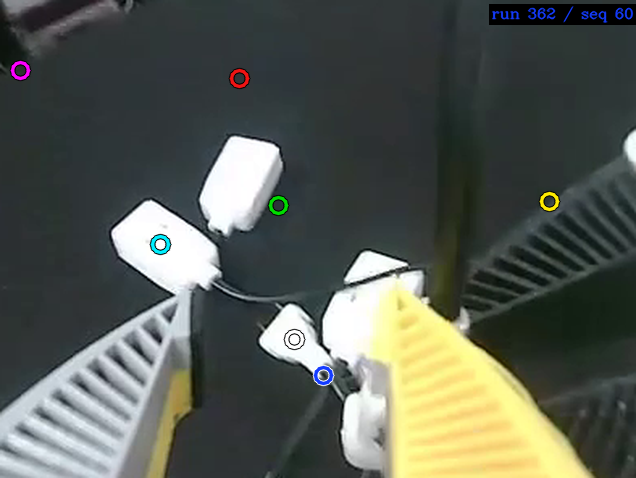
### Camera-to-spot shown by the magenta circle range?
45.8 centimetres

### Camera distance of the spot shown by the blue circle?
32.1 centimetres

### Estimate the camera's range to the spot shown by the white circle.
32.5 centimetres

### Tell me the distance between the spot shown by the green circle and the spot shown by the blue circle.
9.7 centimetres

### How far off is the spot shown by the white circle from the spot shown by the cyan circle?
8.1 centimetres

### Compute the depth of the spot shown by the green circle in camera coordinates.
37.9 centimetres

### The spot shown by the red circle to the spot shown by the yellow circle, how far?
18.9 centimetres

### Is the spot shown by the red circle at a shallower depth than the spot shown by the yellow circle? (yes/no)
No

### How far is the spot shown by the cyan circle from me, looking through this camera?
35.1 centimetres

